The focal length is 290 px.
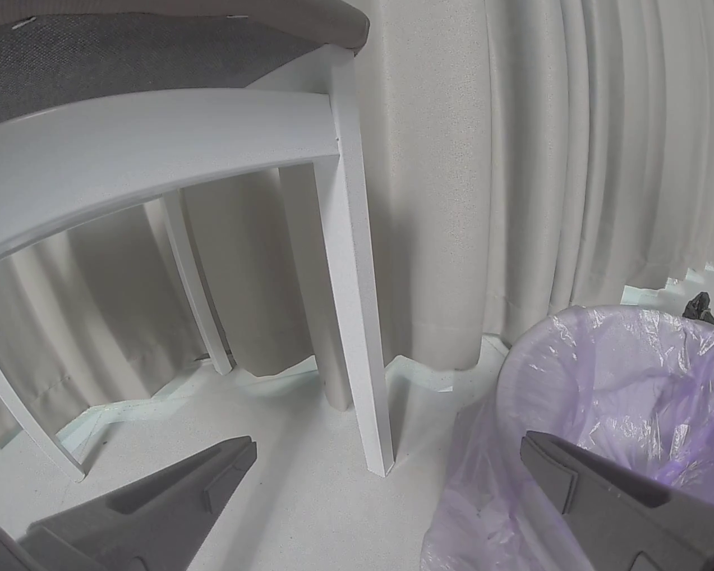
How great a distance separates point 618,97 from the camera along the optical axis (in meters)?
0.36

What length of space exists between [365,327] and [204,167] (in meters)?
0.16

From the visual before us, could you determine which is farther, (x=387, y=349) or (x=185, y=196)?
(x=387, y=349)

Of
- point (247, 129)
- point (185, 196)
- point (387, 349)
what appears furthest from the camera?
point (387, 349)

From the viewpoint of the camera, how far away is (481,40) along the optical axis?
266mm

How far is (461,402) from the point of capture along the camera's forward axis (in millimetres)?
416

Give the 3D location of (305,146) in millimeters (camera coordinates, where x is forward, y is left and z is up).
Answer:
(158, 30, 80)

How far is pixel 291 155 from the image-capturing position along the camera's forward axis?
152mm

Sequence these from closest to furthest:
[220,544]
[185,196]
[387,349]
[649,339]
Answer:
[649,339] < [220,544] < [185,196] < [387,349]

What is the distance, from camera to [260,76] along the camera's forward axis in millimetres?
176

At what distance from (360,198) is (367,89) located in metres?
0.24

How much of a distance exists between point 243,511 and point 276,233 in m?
0.38

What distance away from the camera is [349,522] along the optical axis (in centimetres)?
26.9

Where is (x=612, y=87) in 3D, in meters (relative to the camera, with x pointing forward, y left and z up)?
(0.356, -0.466, 0.381)

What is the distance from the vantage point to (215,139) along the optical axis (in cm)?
11.7

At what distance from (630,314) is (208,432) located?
565 millimetres

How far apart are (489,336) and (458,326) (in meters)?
0.14

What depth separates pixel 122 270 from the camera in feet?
1.33

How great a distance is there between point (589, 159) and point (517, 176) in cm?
11.4

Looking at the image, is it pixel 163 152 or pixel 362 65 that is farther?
pixel 362 65

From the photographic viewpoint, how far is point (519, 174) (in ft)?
1.20

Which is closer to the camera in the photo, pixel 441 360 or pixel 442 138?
pixel 442 138

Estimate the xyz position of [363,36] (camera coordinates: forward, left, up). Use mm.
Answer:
(142, -1, 148)
